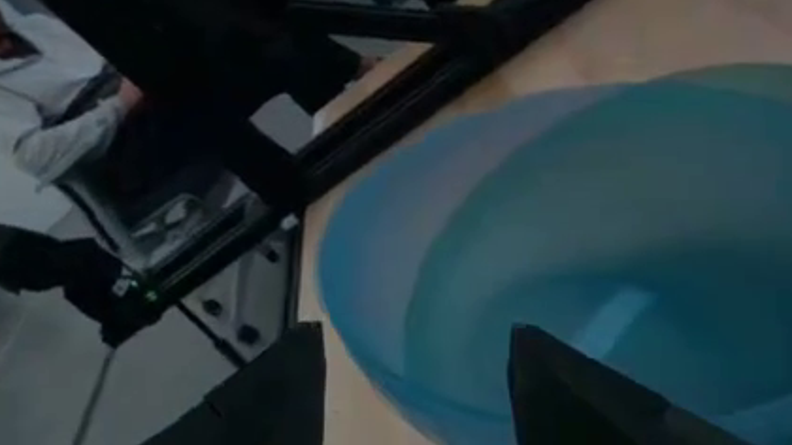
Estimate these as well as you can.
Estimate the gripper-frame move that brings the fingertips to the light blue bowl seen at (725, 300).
right by 11.5cm / down by 3.3cm / forward by 9.0cm
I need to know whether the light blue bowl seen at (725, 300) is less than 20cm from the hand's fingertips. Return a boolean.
true
